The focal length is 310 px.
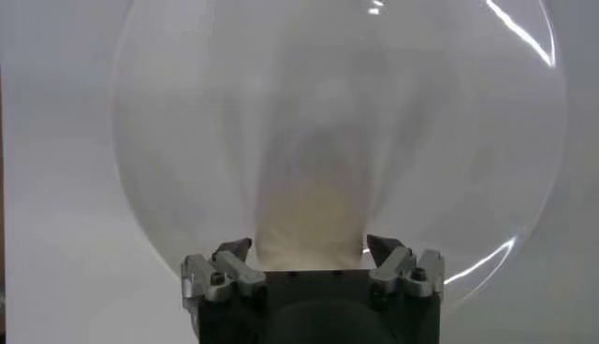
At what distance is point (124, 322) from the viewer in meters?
0.252

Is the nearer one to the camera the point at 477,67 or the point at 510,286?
the point at 477,67

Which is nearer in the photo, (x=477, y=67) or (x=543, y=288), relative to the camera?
(x=477, y=67)

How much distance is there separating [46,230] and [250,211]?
165mm

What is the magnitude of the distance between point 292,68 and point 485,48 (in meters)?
0.144

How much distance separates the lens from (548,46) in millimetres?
213

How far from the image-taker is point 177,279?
0.250m

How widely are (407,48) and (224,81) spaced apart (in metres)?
0.141

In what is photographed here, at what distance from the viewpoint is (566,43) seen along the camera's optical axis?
0.776 feet

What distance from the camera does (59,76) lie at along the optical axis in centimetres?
23.3

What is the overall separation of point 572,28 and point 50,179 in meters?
0.423

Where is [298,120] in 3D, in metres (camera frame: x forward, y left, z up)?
(0.238, 0.003, 0.044)

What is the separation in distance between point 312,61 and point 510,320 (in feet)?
0.884

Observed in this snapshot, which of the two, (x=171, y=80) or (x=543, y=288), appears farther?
(x=543, y=288)

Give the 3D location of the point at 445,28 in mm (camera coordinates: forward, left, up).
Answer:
(227, -107, 111)

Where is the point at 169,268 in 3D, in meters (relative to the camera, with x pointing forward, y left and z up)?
(0.249, 0.107, -0.074)

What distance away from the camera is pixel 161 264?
0.816 feet

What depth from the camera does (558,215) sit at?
0.251 meters

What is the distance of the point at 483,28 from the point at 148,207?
27.7 cm

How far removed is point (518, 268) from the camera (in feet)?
0.836

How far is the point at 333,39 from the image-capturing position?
0.230m
